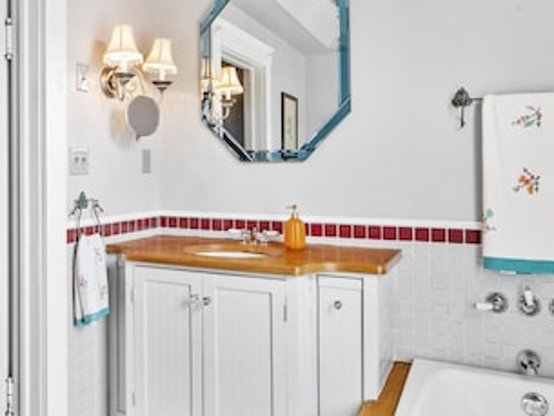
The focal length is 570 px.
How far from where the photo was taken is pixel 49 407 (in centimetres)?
212

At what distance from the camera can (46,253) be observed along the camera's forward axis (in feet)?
6.80

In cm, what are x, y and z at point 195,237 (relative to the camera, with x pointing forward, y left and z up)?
(277, 41, -14)

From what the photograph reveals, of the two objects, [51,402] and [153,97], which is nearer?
[51,402]

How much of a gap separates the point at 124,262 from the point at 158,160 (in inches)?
25.4

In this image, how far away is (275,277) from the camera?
2053mm

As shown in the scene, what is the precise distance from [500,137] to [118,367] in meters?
1.79

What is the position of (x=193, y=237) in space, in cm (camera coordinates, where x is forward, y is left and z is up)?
(277, 42, -14)

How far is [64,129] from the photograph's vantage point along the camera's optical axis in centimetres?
213

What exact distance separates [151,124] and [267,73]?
0.58m

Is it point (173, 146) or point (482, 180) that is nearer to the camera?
point (482, 180)

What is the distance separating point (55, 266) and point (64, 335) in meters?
0.28

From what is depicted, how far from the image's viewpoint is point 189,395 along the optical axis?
2.21 m

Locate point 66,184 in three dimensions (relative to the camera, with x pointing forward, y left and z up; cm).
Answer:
(216, 83, 9)

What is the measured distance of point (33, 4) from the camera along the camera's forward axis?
2023 millimetres

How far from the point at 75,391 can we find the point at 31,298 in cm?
45

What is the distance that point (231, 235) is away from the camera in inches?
105

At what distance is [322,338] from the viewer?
7.01 feet

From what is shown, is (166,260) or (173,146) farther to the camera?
(173,146)

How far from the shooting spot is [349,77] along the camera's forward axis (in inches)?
97.8

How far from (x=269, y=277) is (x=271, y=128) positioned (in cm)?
83
